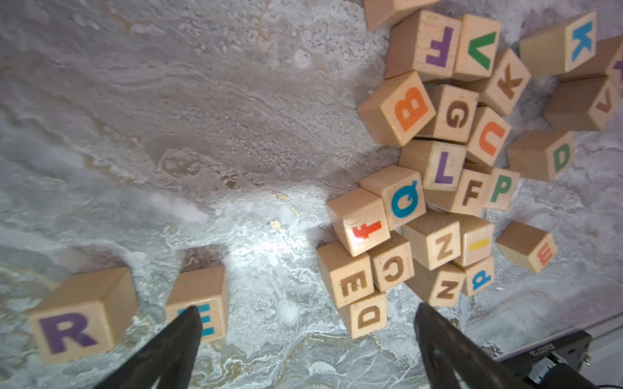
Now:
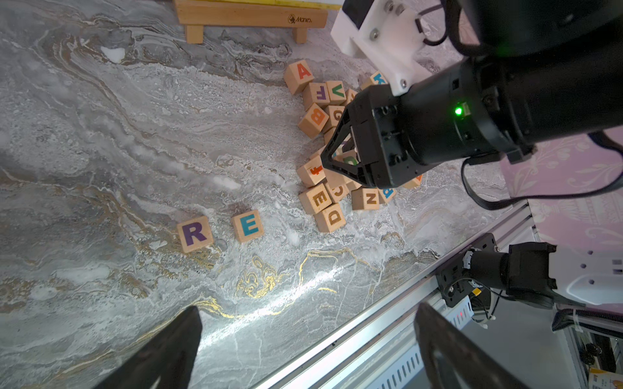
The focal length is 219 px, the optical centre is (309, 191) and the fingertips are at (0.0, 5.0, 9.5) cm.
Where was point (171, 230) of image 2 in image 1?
[53, 283]
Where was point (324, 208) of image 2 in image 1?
[355, 301]
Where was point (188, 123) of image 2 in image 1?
[97, 57]
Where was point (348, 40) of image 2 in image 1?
out of view
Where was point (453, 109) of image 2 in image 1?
out of view
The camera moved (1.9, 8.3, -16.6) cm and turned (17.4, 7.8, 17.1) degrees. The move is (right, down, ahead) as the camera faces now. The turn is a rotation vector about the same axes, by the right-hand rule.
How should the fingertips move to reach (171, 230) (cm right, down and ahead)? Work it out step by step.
In image 1: (53, 283)
Lens distortion: small
With the camera's turn undone = (53, 283) rotated by (-17.4, -7.8, -17.1) degrees = (-64, 545)
Parallax in y = 545 − 230 = 315 px
Pixels from centre = 545 − 191 = 354 px
Depth = (focal length × move down − pixels from centre × move ahead) ÷ parallax = (219 × 8.3 − 354 × (-16.6)) ÷ 315 = (1817.7 − (-5876.4)) ÷ 315 = 7694.1 ÷ 315 = 24.4 cm
Right of the camera ≈ -15.4 cm
Down from the camera ≈ 4.1 cm
Offset = (right, down, depth) − fingertips = (-15.4, 4.1, 24.4) − (0.0, 5.0, 9.5) = (-15.4, -0.9, 14.9) cm
Between the fingers? no
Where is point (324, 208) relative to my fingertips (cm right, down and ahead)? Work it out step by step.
In image 1: (355, 301)
Lens distortion: small
With the camera's turn undone = (355, 301) rotated by (-17.4, -7.8, -17.1) degrees = (378, 376)
Parallax in y = 376 − 208 = 168 px
Pixels from centre = 376 − 191 = 185 px
Depth = (focal length × move down − pixels from centre × move ahead) ÷ parallax = (219 × 8.3 − 185 × (-16.6)) ÷ 168 = (1817.7 − (-3071)) ÷ 168 = 4888.7 ÷ 168 = 29.1 cm
Right of the camera = (x − centre x) × depth ÷ focal length = (324 − 309) × 29.1 ÷ 219 = 2.0 cm
Down from the camera = (y − centre y) × depth ÷ focal length = (208 − 191) × 29.1 ÷ 219 = 2.3 cm
Offset = (right, down, depth) − fingertips = (2.0, 2.3, 29.1) − (0.0, 5.0, 9.5) = (2.0, -2.7, 19.6) cm
Between the fingers? no
